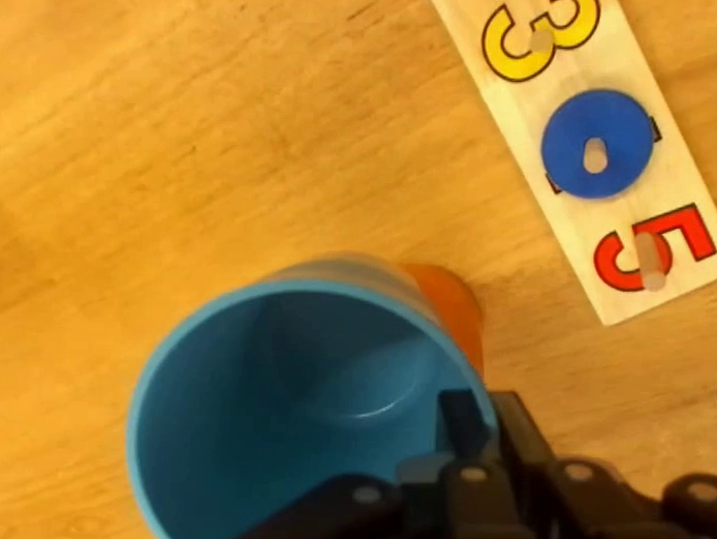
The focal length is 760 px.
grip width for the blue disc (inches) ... 1.5
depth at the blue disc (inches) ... 10.4
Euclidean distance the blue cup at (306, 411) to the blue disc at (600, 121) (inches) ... 5.6
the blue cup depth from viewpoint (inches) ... 9.5
